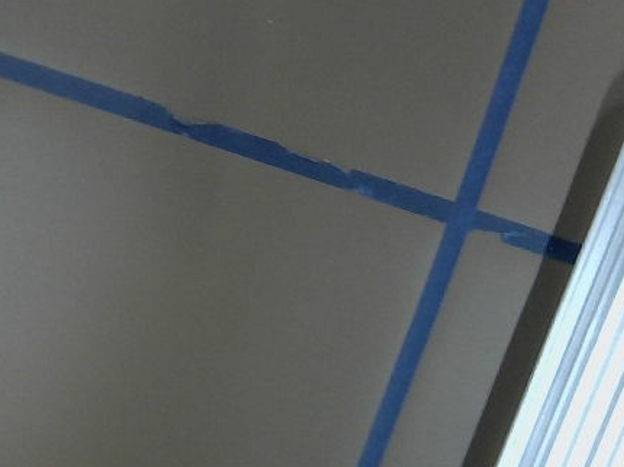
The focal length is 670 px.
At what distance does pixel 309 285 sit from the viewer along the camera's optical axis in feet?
0.967

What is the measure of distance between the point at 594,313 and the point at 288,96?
163mm

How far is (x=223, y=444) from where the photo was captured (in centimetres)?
30.2

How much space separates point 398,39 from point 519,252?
10.4cm

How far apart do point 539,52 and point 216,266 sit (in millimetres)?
163

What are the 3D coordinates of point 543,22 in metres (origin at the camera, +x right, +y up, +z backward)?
(0.096, 0.087, -0.284)

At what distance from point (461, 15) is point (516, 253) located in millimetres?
103

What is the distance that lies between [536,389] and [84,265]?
0.678ft

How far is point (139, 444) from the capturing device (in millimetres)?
302

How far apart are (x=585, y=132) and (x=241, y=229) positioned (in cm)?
15.2

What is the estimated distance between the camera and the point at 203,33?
28.5 centimetres

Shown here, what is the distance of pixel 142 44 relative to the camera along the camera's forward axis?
285mm

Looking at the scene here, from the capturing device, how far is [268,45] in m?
0.285

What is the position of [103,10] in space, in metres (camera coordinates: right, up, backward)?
(-0.086, 0.092, -0.284)

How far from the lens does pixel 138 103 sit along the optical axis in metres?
0.287

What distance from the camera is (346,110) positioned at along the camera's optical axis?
0.287 metres

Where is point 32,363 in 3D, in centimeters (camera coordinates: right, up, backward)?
(-12.5, -5.8, -29.8)

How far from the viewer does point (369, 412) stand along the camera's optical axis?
0.984 feet
